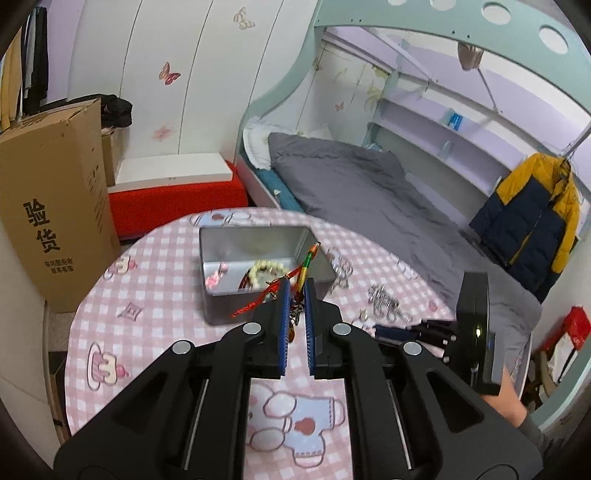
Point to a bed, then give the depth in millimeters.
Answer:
(369, 199), 1080 millimeters

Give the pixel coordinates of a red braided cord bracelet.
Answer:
(305,270)

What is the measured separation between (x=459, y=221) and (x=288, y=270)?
5.068ft

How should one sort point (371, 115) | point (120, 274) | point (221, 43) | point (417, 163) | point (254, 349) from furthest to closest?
point (371, 115), point (417, 163), point (221, 43), point (120, 274), point (254, 349)

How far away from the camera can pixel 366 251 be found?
16.42 inches

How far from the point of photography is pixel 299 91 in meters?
1.330

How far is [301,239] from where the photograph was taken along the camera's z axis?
0.317m

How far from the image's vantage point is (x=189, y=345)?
0.217 feet

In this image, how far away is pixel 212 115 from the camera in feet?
3.849

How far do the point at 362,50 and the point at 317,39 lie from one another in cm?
40.7

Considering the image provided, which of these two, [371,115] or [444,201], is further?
[371,115]

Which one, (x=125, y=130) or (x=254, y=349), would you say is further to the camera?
(x=125, y=130)

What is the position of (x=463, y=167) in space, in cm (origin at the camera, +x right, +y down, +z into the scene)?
(114.9, -42.2, 124.1)

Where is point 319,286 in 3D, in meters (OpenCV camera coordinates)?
(0.023, 0.063, 0.240)

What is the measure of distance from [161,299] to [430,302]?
42.2 cm

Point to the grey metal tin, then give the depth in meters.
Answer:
(222, 310), 0.207 meters

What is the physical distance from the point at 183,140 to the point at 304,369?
136.5 cm

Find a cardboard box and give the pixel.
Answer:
(52,222)

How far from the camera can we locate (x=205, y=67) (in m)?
0.948

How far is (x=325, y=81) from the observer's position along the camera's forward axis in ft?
4.435

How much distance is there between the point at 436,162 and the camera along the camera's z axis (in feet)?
4.715

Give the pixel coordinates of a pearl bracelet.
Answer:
(264, 270)
